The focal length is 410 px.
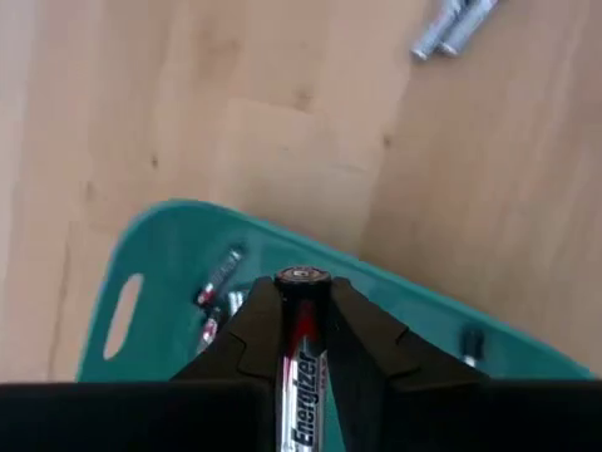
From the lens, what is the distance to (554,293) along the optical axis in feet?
0.696

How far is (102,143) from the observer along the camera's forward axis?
0.822ft

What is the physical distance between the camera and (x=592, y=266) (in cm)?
20.8

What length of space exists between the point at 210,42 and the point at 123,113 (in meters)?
0.070

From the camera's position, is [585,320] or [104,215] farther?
[104,215]

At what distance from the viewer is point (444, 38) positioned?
202mm

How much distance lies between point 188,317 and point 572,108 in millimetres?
230

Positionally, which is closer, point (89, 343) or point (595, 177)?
point (89, 343)

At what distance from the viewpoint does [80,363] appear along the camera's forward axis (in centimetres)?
17.7

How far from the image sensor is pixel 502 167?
0.689ft

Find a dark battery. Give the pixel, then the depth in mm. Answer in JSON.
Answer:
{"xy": [301, 358], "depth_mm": 97}

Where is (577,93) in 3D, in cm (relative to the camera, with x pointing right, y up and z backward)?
(13.0, 6.3, -20.1)

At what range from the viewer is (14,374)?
0.285 m

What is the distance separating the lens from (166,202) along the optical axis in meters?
0.161

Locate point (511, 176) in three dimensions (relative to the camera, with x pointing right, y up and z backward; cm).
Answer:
(10.4, 2.5, -21.0)

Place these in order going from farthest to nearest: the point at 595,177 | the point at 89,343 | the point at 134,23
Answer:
1. the point at 134,23
2. the point at 595,177
3. the point at 89,343

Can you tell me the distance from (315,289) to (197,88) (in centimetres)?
18.0

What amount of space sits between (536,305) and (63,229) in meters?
0.287
